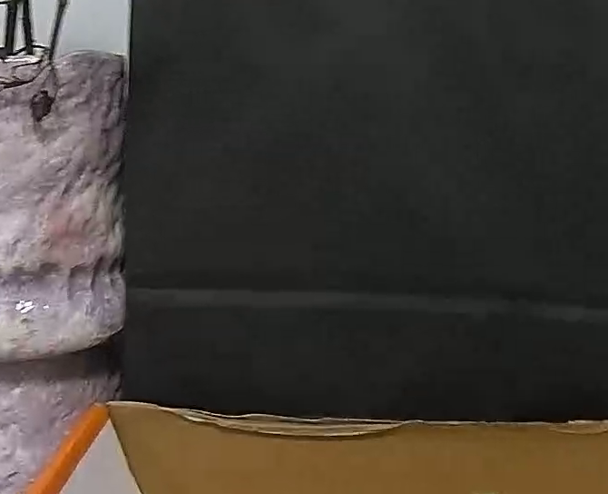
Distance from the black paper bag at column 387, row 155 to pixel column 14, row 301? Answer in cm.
18.4
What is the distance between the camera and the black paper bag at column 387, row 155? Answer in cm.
30.0
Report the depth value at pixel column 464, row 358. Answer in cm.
31.4
